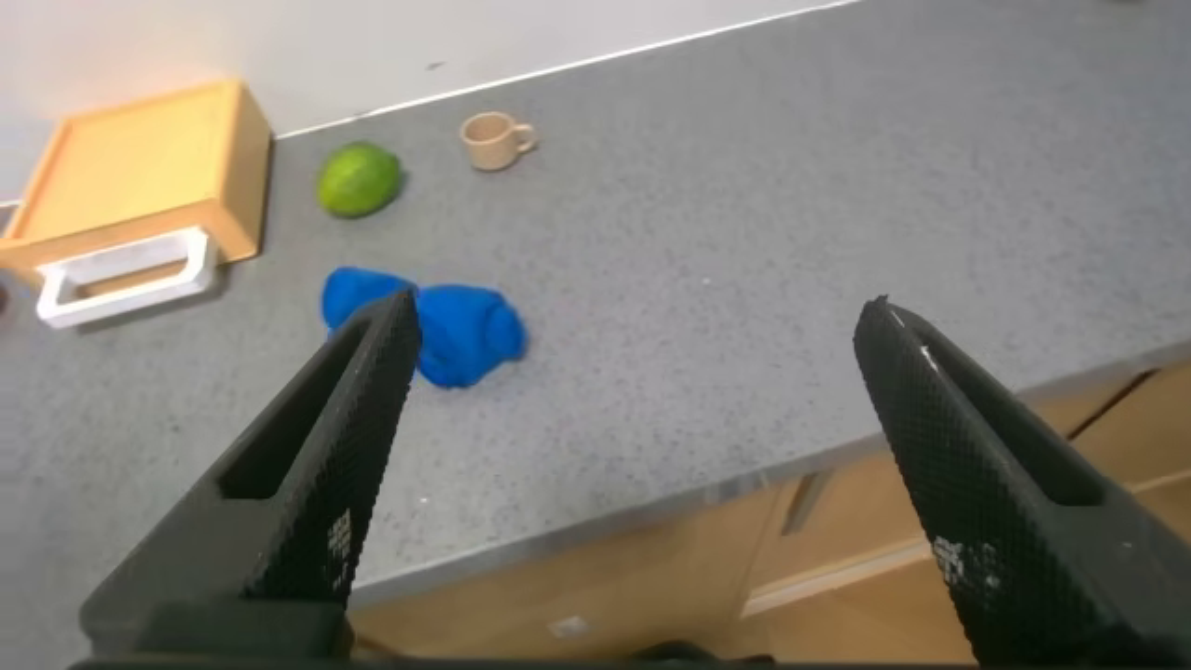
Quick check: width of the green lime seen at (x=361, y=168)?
~7.7 centimetres

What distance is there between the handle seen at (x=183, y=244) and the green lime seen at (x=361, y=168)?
~17.8 centimetres

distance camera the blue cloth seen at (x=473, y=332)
~46.0 centimetres

